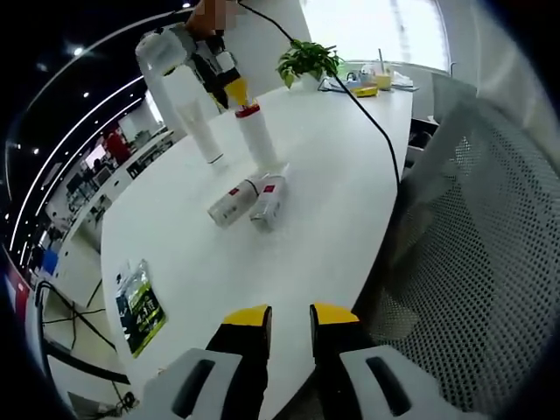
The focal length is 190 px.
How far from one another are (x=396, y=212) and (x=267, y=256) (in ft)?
0.60

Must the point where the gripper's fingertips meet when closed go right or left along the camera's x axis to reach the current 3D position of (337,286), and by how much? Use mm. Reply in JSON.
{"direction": "right", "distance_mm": 51}

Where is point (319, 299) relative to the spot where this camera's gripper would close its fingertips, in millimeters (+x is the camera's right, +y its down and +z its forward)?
(33, 27, 44)

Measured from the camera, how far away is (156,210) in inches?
15.46

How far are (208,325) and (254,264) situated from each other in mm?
93

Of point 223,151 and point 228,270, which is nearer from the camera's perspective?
point 228,270

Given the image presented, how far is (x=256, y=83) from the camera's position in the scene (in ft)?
7.83

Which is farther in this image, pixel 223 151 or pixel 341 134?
pixel 223 151

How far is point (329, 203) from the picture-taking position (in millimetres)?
250

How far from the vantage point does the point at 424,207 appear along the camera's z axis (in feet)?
0.56

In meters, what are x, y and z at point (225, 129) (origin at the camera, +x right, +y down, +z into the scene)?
(-0.278, -0.405, 0.709)

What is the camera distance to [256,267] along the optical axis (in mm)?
212

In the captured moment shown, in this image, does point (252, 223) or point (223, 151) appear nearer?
point (252, 223)

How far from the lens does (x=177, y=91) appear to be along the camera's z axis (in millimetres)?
1777

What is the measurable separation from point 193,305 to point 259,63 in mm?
3178

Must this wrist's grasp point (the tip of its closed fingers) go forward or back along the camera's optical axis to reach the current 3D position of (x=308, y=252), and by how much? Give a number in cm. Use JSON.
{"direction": "forward", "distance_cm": 8.4}

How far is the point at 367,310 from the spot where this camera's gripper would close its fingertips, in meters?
0.09

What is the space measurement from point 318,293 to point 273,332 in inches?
2.33

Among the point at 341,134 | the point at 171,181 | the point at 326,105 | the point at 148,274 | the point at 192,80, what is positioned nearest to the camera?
the point at 148,274

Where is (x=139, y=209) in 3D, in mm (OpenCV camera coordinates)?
(-471, -36, 444)

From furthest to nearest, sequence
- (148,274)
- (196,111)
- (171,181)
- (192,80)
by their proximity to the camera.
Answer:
1. (192,80)
2. (171,181)
3. (196,111)
4. (148,274)

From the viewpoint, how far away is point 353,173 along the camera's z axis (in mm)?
281

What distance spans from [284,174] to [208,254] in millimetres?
166

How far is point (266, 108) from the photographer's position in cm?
76.9

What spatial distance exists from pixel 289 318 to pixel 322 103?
29.05 inches

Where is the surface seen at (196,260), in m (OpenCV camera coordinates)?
(-0.135, 0.058, 0.244)

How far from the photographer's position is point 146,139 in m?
2.80
